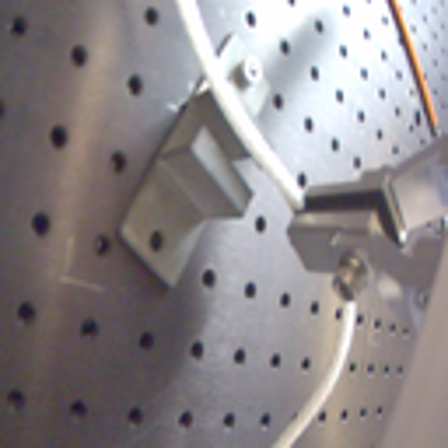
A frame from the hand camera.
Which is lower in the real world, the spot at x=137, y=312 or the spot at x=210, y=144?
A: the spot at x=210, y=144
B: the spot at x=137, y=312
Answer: B: the spot at x=137, y=312
